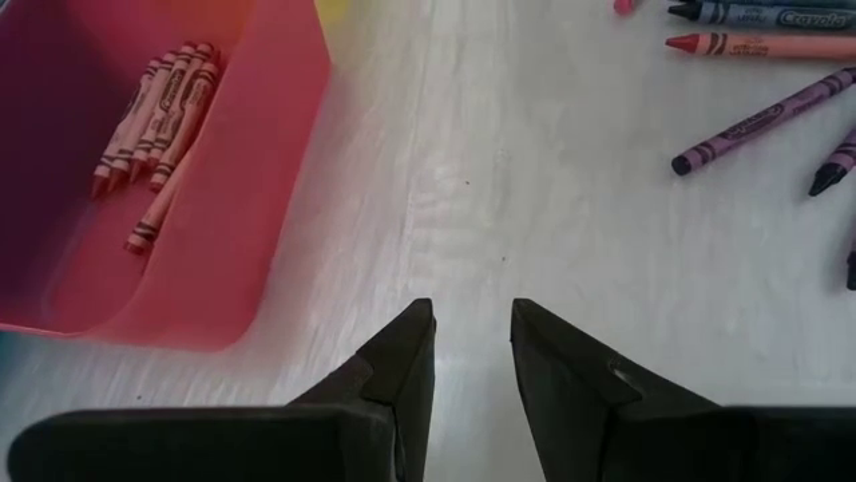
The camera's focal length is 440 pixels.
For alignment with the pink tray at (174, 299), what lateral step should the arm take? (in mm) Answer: The lateral offset of the pink tray from the gripper fingertips is 90 millimetres left.
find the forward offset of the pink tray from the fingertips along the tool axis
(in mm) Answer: The fingertips would draw even with the pink tray after a forward move of 24 millimetres.
